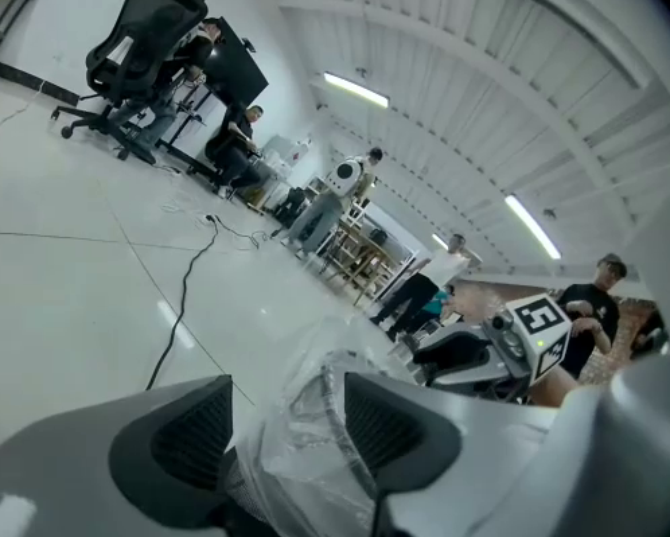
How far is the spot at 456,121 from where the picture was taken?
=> 2.4 m
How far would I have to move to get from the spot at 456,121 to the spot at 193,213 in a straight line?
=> 3.4 m
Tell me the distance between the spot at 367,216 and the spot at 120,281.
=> 5.7 m
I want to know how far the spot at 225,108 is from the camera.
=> 2.2 m
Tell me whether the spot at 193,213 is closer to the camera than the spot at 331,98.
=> yes
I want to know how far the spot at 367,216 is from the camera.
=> 5.6 m
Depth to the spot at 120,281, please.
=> 0.3 m
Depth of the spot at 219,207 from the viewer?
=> 1.6 m
